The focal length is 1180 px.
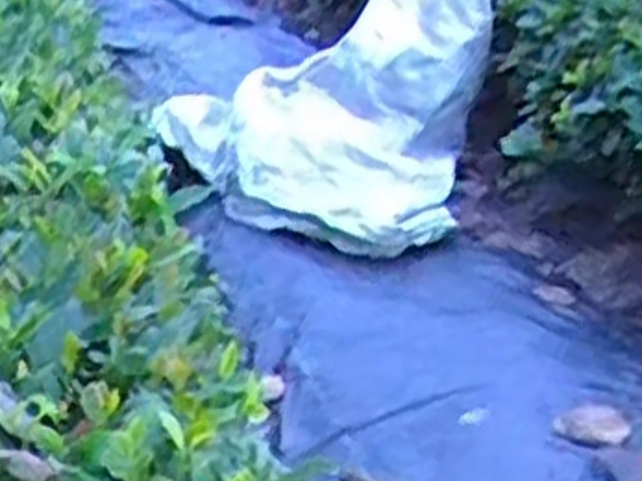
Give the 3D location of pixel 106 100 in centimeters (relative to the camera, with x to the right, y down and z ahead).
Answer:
(-25.9, -16.8, 142.0)

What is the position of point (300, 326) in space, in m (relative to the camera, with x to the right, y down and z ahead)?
(-0.025, 0.105, 1.429)

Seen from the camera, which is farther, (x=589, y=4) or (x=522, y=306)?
(x=589, y=4)

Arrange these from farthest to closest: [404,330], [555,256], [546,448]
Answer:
[555,256] > [404,330] > [546,448]

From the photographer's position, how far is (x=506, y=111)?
1772 millimetres

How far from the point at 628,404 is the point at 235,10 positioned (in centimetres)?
170.8

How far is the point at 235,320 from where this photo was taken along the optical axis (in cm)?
146.1

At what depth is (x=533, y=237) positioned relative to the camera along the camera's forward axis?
161.1 cm

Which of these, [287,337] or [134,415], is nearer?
[134,415]

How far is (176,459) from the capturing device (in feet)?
2.51

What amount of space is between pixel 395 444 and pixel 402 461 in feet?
0.07

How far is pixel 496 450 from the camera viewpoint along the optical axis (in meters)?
1.11

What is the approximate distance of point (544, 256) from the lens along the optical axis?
5.234 feet

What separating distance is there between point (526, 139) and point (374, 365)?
0.52 meters

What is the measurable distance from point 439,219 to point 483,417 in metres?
0.52

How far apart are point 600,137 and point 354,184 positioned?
33.1 cm

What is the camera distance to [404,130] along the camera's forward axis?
184.5 cm

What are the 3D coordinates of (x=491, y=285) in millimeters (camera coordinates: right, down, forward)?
(212, 57, 1471)

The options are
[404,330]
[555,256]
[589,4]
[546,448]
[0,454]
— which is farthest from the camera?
[589,4]

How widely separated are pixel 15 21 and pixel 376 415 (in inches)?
34.18

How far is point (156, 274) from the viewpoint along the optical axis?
101.4 cm

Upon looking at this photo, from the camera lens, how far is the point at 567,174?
158.3 cm

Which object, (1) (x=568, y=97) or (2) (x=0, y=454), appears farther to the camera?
(1) (x=568, y=97)
